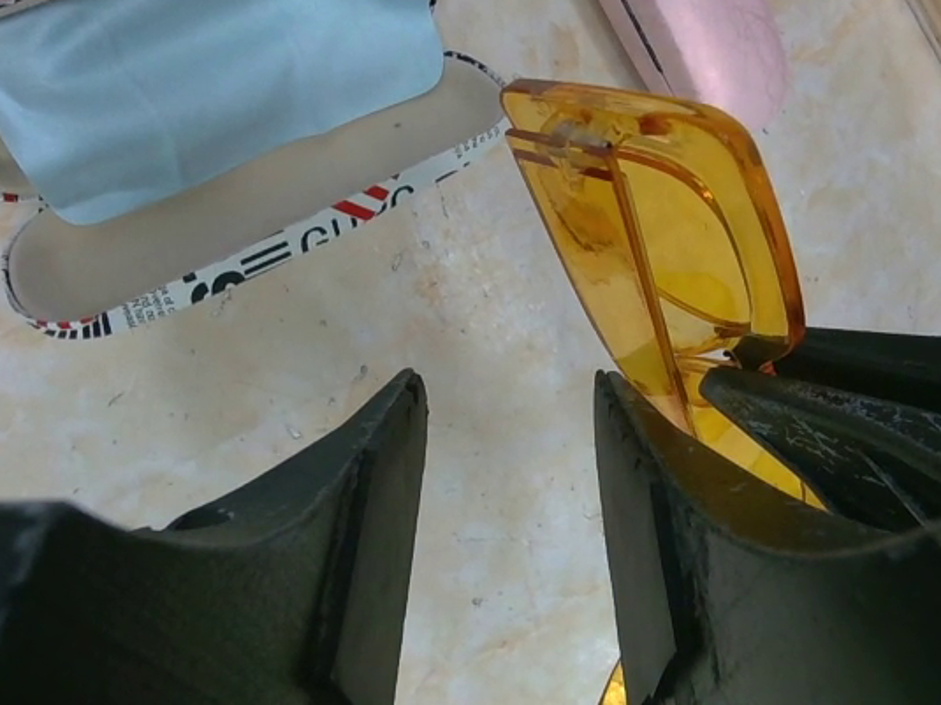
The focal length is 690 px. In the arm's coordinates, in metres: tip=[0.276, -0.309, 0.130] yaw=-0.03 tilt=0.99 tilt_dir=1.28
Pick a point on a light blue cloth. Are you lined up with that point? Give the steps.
Light blue cloth: pixel (136, 88)
Going straight down, the gripper lands at: (400, 374)
Error right in the picture ~ -0.086 m
Error up in the picture ~ 0.082 m
Picture right, in the arm's axes = (cos(yaw), sin(yaw)) = (cos(-0.03), sin(-0.03)) = (1.000, -0.030)
Picture up, in the arm's axes = (-sin(yaw), cos(yaw)) = (0.030, 1.000)
Move = error right * picture right + error up * picture up = -0.086 * (1.000, -0.030) + 0.082 * (0.030, 1.000) = (-0.084, 0.085) m
New position = tip + move = (0.276, -0.309) + (-0.084, 0.085) = (0.192, -0.224) m
Length of the move = sqrt((-0.084)**2 + 0.085**2) = 0.120 m
Lined up (within 0.02 m)? 0.120 >= 0.02, so no
